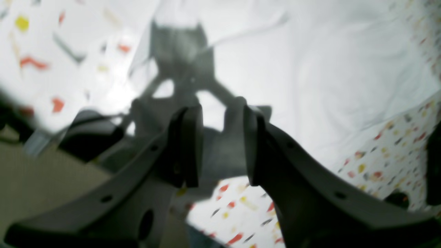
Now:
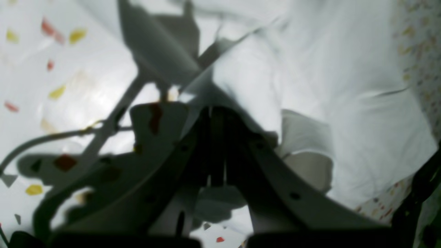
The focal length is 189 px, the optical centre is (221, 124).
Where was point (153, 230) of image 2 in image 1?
on the gripper
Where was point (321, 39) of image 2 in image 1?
out of view
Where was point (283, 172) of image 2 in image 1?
on the gripper
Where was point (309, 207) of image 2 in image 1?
on the gripper
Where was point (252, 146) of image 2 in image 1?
on the gripper
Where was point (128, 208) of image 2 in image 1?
on the gripper
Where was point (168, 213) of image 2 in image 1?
on the gripper
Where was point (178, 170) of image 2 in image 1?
on the gripper
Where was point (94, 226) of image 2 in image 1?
on the gripper
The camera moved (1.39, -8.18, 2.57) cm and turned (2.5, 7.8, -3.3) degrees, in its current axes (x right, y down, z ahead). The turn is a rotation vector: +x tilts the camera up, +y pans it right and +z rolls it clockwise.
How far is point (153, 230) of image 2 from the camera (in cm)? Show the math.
Match in image 1: it moves with the camera, so can't triangulate
Depth by eye ≈ 4.9 cm
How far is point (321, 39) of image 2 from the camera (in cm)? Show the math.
Match in image 1: out of view, so can't triangulate
Depth by eye ≈ 16.1 cm
